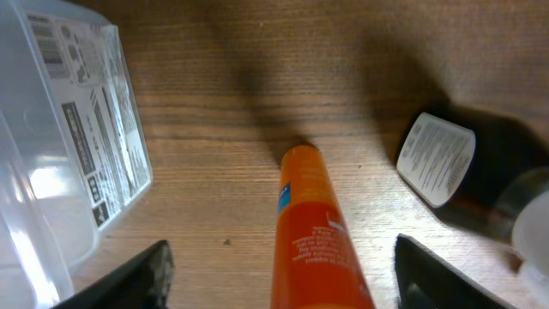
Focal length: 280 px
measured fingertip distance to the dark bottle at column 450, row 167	87 mm
